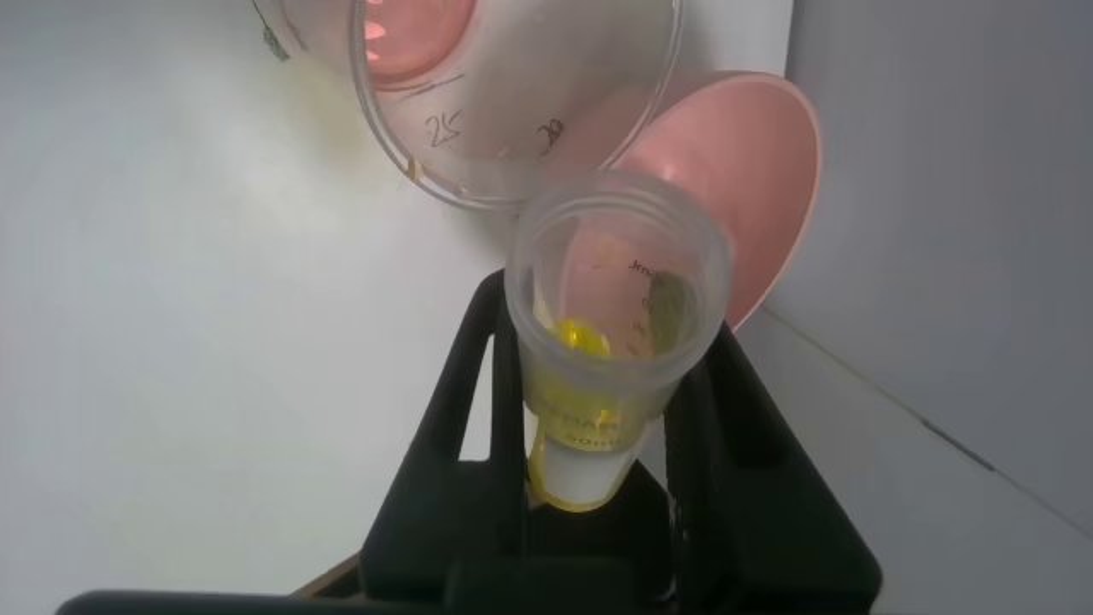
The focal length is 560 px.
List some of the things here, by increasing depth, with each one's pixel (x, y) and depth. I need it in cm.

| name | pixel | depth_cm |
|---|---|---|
| pink bowl | [405, 40] | 20.1 |
| clear plastic container | [485, 105] | 23.2 |
| pink bowl | [747, 147] | 27.2 |

